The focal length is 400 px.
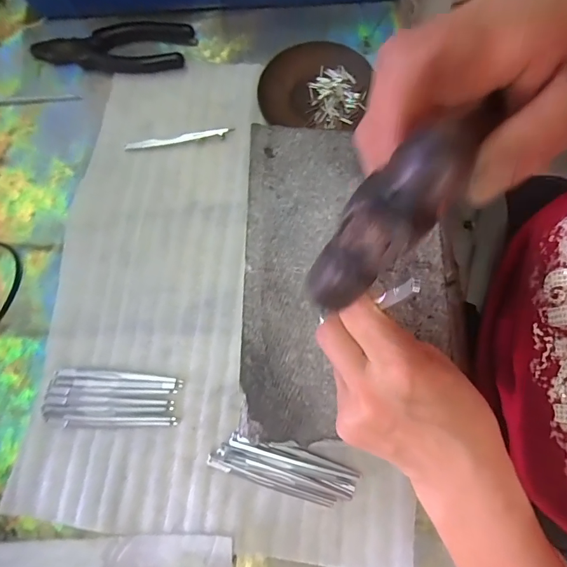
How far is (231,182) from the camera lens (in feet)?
1.265

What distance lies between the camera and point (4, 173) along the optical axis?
398 mm

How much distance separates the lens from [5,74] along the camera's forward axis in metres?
0.428

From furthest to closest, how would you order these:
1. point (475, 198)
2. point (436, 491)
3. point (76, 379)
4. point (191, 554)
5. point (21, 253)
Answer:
1. point (21, 253)
2. point (76, 379)
3. point (191, 554)
4. point (436, 491)
5. point (475, 198)

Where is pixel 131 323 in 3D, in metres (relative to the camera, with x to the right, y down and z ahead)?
(-0.133, 0.035, 0.352)

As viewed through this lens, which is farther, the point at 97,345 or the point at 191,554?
the point at 97,345

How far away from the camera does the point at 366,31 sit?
435 millimetres

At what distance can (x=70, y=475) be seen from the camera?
1.057ft

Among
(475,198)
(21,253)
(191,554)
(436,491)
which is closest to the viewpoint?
(475,198)

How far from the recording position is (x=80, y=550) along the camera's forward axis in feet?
0.997

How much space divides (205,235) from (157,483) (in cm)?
21.2

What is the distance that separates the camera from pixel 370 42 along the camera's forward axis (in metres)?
0.427

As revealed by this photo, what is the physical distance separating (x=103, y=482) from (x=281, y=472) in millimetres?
142

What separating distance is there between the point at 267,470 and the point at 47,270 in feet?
0.862

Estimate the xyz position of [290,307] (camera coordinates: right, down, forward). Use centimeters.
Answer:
(0.5, 1.8, 29.6)

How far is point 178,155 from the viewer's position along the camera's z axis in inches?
15.40

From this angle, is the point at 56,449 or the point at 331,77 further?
the point at 331,77

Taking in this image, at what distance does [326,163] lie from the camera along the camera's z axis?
0.326 metres

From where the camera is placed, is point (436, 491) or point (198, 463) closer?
point (436, 491)

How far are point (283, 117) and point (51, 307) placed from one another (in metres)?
0.282

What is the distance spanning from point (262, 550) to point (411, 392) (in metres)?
0.203

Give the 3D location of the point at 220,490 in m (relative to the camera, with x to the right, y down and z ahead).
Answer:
(-0.050, 0.164, 0.318)

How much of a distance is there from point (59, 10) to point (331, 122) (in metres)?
0.315
